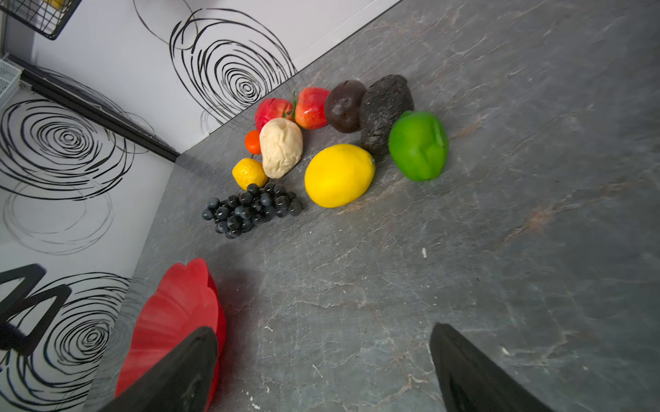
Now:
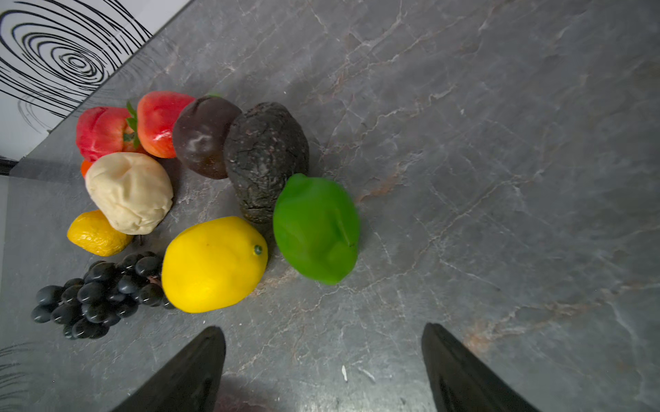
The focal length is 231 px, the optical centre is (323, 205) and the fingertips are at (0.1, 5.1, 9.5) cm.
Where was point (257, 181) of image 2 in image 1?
[382, 114]
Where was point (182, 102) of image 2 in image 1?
[325, 92]
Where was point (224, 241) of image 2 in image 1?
[353, 150]
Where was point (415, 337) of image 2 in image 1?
[486, 221]
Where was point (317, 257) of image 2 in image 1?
[419, 150]
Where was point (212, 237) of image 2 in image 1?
[346, 147]
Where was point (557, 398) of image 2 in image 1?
[608, 247]
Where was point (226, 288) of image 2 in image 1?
[350, 178]
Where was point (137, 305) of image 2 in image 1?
[266, 217]
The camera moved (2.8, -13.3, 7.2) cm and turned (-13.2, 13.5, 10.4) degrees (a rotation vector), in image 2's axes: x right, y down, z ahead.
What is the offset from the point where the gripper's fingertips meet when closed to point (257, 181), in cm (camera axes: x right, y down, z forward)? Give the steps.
Same point in image 1: (382, 114)
Lens distortion: small
Corrected for the turn = (382, 114) rotated by (13.2, -13.5, -10.4) degrees = (306, 43)
Disparity in y = 43 − 181 = -138 px
Pixels from centre = 43 − 205 = -162 px
Depth = (focal length × move down − pixels from centre × move ahead) ÷ disparity = (231 × (-13.3) − (-162) × 7.2) ÷ (-138) = (-3072.3 − (-1166.4)) ÷ (-138) = -1905.9 ÷ (-138) = 13.8 cm
Right of the camera = (x − centre x) × depth ÷ focal length = (257 − 323) × 13.8 ÷ 231 = -3.9 cm
Down from the camera = (y − centre y) × depth ÷ focal length = (181 − 205) × 13.8 ÷ 231 = -1.4 cm
Offset = (right, down, depth) − fingertips = (-3.9, -1.4, 13.8) − (0.1, 5.1, 9.5) = (-4.0, -6.5, 4.3) cm
Between the fingers? no
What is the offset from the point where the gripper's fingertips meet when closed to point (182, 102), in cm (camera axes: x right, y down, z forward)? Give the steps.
Same point in image 1: (325, 92)
Lens distortion: small, but non-square pixels can throw off triangulation
Depth ≈ 22.0 cm
Right of the camera ≈ -13.5 cm
Down from the camera ≈ -9.1 cm
Offset = (right, down, depth) − fingertips = (-13.5, -9.1, 22.0) − (0.1, 5.1, 9.5) = (-13.6, -14.2, 12.5) cm
Between the fingers? no
